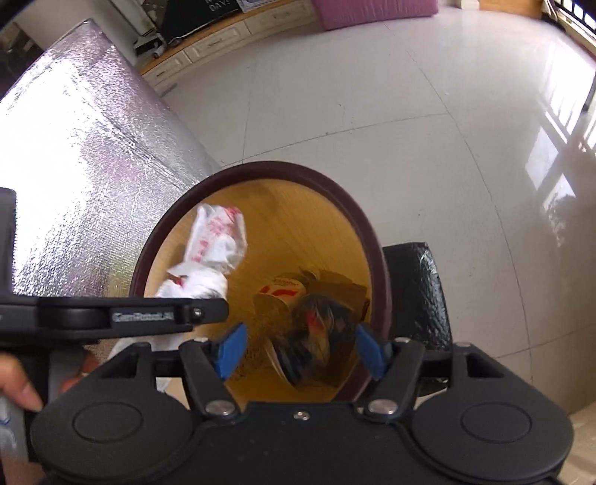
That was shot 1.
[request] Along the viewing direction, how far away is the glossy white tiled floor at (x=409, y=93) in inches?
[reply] Its depth is about 34.5 inches.
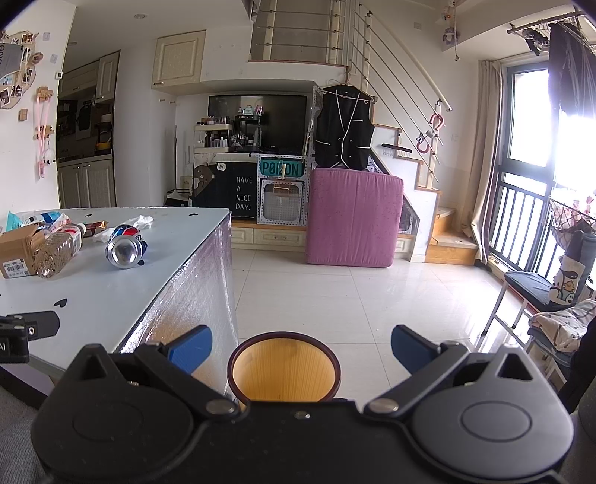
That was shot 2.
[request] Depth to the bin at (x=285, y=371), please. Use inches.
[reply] 27.7 inches.
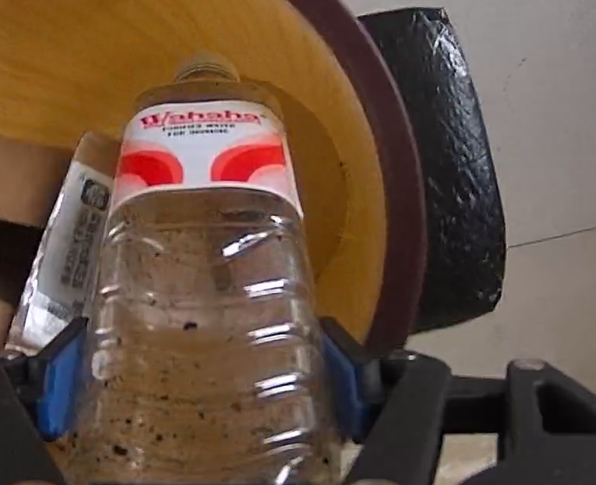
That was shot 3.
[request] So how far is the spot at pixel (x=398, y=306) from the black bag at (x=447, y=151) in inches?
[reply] The distance is about 11.0 inches.
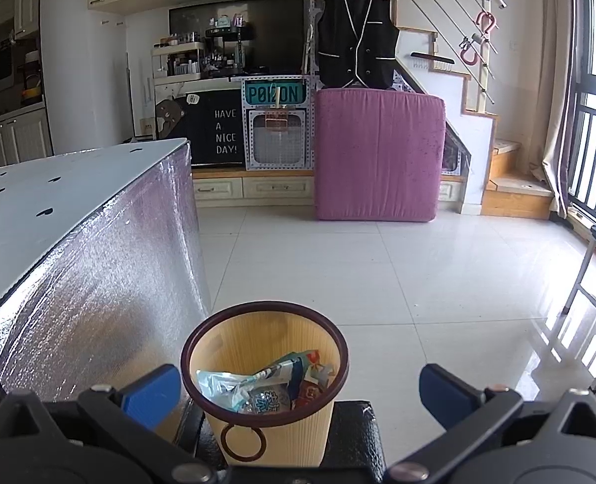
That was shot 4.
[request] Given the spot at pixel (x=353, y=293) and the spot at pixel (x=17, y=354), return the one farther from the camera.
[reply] The spot at pixel (x=353, y=293), by depth.
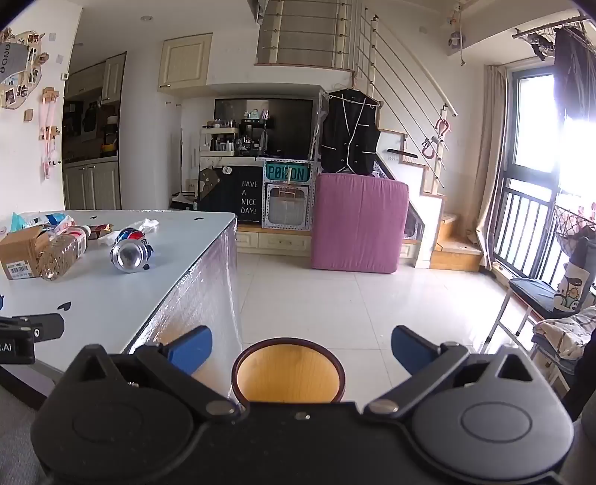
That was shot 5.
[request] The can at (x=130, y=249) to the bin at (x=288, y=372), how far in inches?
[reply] Best guess: 19.6 inches.
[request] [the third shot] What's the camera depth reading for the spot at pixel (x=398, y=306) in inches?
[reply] Roughly 7.1 inches from the viewpoint.
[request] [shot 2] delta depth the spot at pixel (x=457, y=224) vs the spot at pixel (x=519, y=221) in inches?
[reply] 28.5 inches.
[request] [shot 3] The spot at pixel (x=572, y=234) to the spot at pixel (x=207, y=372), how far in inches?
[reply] Just about 26.9 inches.
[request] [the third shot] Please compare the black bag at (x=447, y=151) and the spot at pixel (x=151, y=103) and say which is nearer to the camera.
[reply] The spot at pixel (x=151, y=103) sits closer.
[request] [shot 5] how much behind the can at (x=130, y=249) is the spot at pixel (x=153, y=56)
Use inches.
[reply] Depth difference is 51.1 inches.
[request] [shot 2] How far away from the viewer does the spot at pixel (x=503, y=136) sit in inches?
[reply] Somewhere near 84.0 inches.
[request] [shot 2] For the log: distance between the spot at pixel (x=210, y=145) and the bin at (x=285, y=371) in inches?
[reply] approx 84.0 inches
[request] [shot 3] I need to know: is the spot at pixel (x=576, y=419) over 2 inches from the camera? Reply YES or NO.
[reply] YES
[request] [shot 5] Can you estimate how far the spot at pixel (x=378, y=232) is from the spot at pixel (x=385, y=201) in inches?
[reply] About 10.1 inches.
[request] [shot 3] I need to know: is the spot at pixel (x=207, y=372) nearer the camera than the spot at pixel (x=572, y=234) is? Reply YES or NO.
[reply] YES
